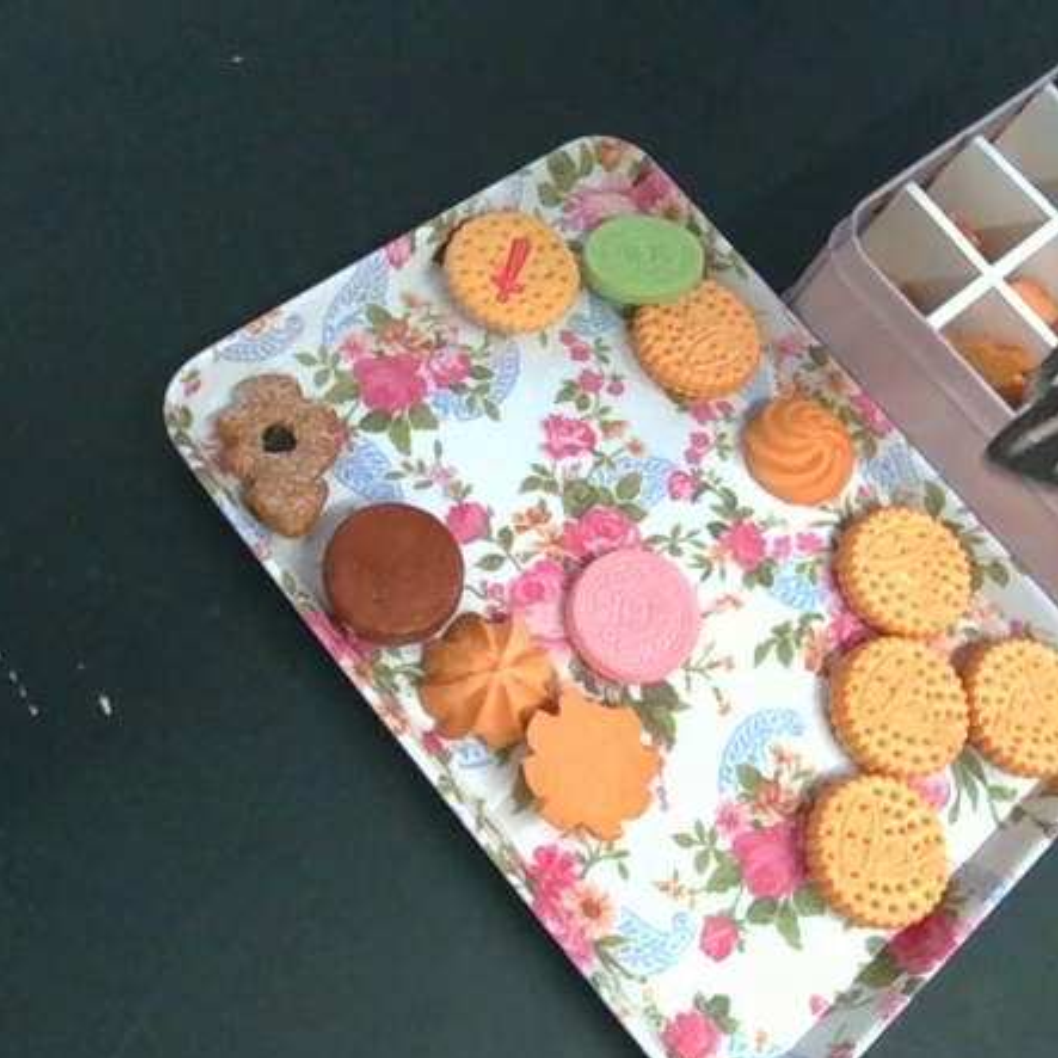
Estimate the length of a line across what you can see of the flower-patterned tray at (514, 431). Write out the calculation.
True size ~ 29.6 cm
Opposite edges: (372, 253), (953, 950)
Size in pixels = sqrt((953 - 372)**2 + (950 - 253)**2) = 907 px
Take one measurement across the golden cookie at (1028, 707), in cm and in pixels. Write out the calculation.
True size ~ 4.8 cm
Opposite edges: (1020, 638), (1038, 778)
Size in pixels = sqrt((1038 - 1020)**2 + (778 - 638)**2) = 141 px
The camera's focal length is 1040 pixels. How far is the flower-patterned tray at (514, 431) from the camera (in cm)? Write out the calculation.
Distance = focal length * true size / size in pixels = 1040 * 29.6 / 907 = 33.9 cm
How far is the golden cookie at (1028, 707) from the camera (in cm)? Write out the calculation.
Distance = focal length * true size / size in pixels = 1040 * 4.8 / 141 = 35.4 cm
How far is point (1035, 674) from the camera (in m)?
0.36
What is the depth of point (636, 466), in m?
0.37
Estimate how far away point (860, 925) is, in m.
0.32
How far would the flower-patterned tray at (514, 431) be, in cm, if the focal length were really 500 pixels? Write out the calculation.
Distance = focal length * true size / size in pixels = 500 * 29.6 / 907 = 16.3 cm
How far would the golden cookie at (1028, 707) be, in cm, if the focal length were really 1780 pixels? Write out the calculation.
Distance = focal length * true size / size in pixels = 1780 * 4.8 / 141 = 60.6 cm
